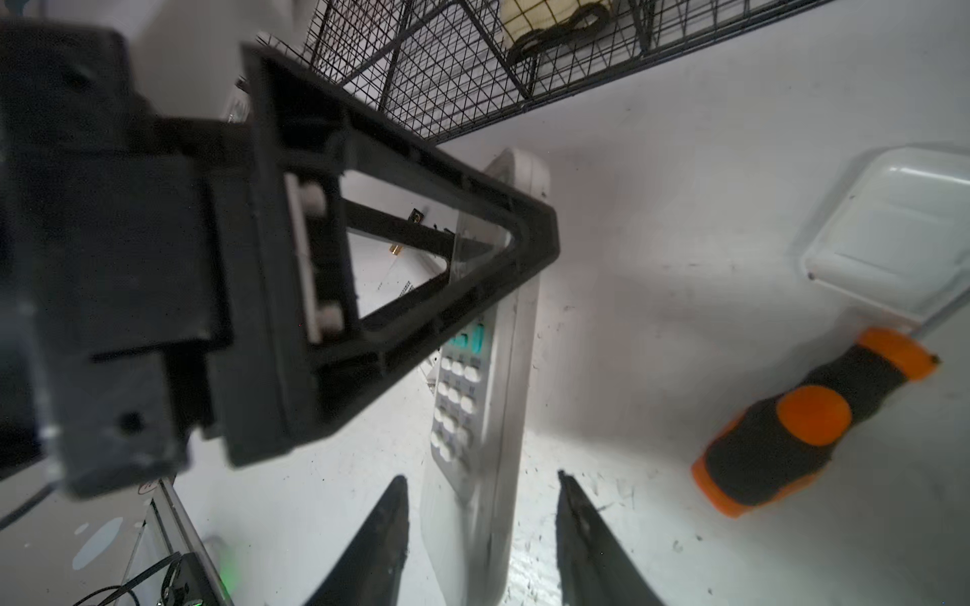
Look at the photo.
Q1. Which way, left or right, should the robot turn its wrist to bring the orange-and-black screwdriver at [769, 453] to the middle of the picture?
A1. right

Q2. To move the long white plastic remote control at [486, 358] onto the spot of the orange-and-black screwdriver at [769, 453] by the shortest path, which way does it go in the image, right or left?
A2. right

